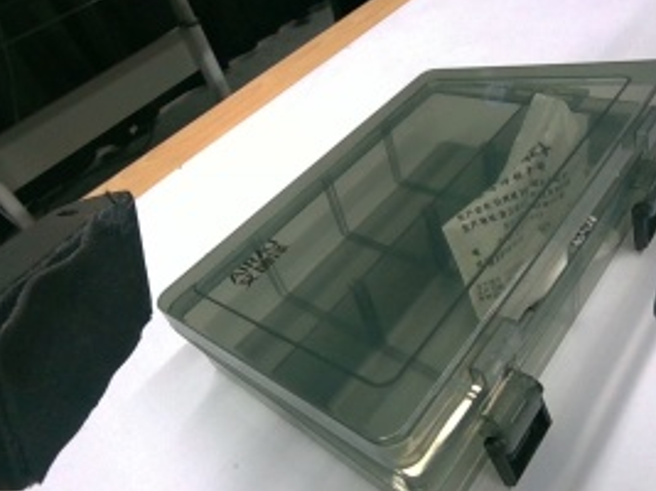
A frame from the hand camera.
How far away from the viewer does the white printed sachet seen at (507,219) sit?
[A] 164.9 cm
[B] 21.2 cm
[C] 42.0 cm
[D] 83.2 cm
[B]
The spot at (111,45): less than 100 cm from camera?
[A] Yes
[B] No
[B]
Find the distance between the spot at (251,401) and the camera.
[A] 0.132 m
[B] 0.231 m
[B]
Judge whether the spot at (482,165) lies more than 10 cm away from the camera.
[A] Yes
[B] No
[A]
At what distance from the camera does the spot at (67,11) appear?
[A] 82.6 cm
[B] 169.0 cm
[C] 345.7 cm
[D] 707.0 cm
[B]
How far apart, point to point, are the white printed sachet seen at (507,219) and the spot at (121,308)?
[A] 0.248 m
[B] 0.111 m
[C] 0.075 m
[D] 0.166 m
[D]
